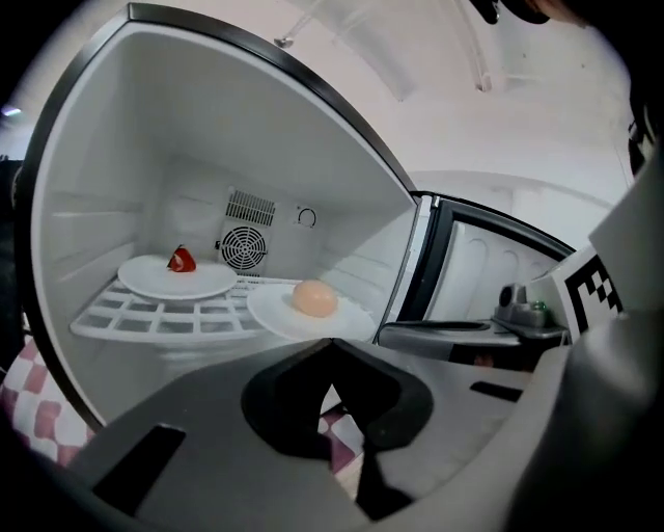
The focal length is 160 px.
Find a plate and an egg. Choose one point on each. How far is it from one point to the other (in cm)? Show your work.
Plate: at (209, 285), depth: about 15.6 cm
Egg: at (314, 298), depth: about 16.6 cm
Gap in the image plane: about 12.7 cm
Depth gap = 16.6 - 15.6 = 1.0 cm
Straight-line distance = sqrt(gap in the image plane^2 + depth gap^2) = sqrt(12.7^2 + 1.0^2) = 12.7 cm
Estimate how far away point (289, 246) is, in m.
0.332
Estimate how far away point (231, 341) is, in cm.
10.5
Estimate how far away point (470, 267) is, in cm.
19.2
